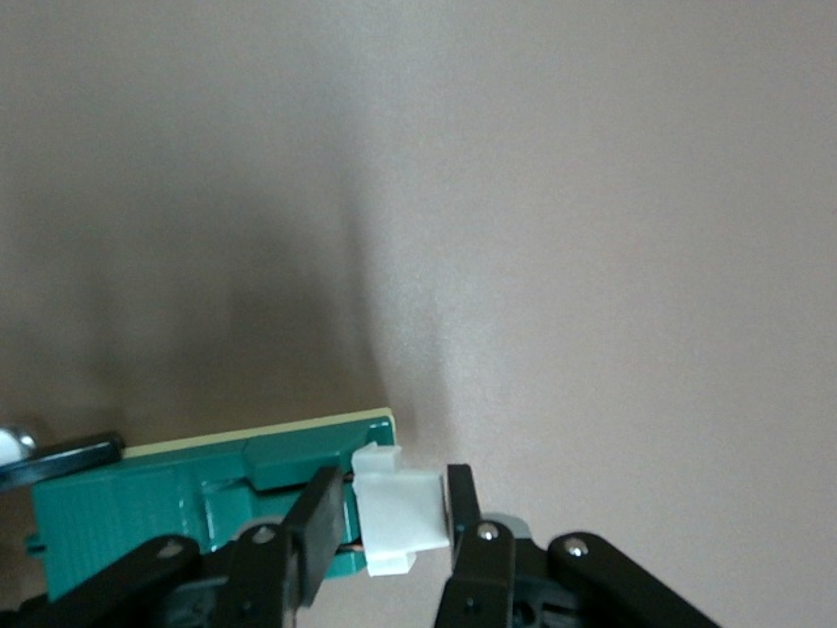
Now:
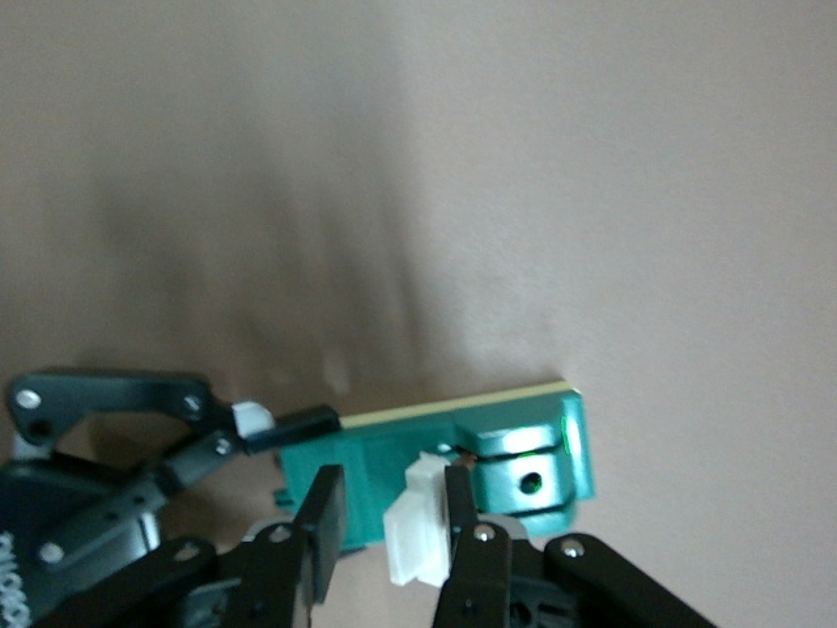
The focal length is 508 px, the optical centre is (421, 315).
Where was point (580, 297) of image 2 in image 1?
[402, 319]
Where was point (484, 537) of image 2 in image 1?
on the gripper
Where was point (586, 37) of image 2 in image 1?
[412, 54]
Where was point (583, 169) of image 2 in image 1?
[408, 187]
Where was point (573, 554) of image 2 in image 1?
on the gripper
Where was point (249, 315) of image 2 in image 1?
[24, 329]
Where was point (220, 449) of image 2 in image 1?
out of view
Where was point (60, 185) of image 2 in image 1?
out of view
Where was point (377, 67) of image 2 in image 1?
[187, 66]
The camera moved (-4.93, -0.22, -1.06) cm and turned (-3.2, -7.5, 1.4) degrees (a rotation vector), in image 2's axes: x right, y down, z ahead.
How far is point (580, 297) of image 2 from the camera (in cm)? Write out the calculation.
Match in image 1: (402, 319)
Lens distortion: small
Without the rotation = (402, 319) rotated by (3.2, 7.5, -1.4) degrees = (468, 290)
Parallax in x = 468 - 580 = -112 px
Pixels from centre = 468 - 421 = 47 px
Depth = (focal length * move right - pixels from centre * move ahead) / parallax = (508 * (-4.93) - 47 * (-1.06)) / (-112) = (-2504.44 - (-49.82)) / (-112) = -2454.62 / (-112) = 21.9 cm
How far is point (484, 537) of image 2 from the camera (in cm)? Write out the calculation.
Match in image 1: it moves with the camera, so can't triangulate
Depth by eye ≈ 11.6 cm
